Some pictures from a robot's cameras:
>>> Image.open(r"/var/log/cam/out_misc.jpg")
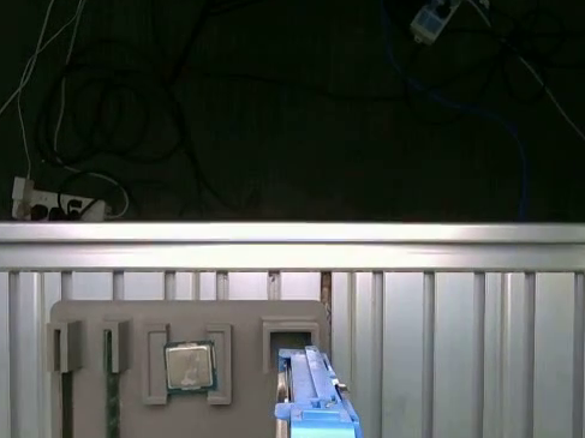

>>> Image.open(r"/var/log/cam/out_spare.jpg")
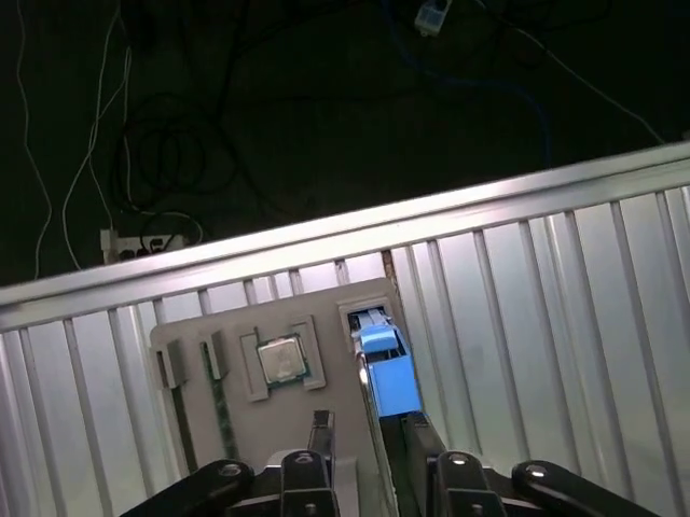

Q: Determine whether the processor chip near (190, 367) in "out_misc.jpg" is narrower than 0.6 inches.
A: Nope
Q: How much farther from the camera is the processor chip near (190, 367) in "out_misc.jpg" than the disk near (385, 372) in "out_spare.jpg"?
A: 5.6 inches
